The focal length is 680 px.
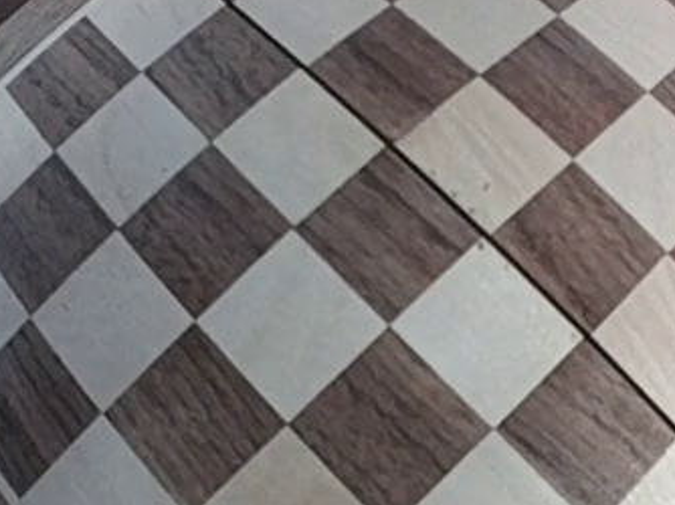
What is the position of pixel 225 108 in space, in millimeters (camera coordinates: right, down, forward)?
(-27, -35, 163)

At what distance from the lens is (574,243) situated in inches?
5.66

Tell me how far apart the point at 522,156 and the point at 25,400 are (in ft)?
0.420

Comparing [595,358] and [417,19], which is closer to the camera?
[595,358]

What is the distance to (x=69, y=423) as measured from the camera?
0.470 ft

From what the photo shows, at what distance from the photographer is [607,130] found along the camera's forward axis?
0.152 metres

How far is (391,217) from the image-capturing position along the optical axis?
0.150 m

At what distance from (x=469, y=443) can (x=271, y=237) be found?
0.062 m

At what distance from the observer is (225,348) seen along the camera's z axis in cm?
14.4

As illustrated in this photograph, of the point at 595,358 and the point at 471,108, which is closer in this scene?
the point at 595,358

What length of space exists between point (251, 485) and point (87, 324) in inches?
2.09

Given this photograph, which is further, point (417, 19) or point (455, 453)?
point (417, 19)

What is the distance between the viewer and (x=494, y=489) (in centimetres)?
12.9

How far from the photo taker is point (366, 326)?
143 mm

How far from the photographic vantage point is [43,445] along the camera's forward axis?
5.60 inches

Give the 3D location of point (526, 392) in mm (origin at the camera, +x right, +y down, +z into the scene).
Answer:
(39, 29, 135)

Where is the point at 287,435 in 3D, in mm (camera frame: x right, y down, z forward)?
(-11, 38, 137)

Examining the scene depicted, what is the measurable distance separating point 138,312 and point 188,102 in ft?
0.174

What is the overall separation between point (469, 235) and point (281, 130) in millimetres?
50

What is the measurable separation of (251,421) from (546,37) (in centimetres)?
11.6

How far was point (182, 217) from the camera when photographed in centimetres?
15.5
